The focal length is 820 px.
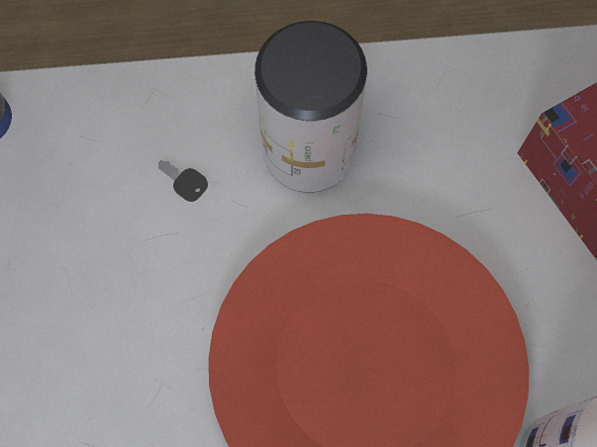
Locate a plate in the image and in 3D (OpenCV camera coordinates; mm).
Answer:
[368, 373], at (46, 98, 539)

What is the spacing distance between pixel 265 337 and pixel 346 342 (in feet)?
0.175

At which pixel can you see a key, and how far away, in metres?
(185, 181), 0.585 metres

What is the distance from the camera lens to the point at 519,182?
1.926ft

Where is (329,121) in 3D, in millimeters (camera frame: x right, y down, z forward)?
(18, -59, 478)

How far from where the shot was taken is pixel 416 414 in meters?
0.530

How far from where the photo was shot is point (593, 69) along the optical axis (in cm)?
61.6

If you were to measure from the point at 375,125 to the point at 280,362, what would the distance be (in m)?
0.187

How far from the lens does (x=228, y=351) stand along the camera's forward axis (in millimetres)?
533

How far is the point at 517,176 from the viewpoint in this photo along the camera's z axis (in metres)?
0.589

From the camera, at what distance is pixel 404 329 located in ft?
1.799

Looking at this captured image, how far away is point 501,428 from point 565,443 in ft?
0.285

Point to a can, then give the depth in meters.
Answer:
(310,103), 0.472 meters

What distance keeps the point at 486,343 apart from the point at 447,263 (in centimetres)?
5.9

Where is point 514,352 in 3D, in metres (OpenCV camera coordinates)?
(0.139, 0.083, 0.532)

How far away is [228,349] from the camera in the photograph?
53.4cm

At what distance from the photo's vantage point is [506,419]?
1.701 feet
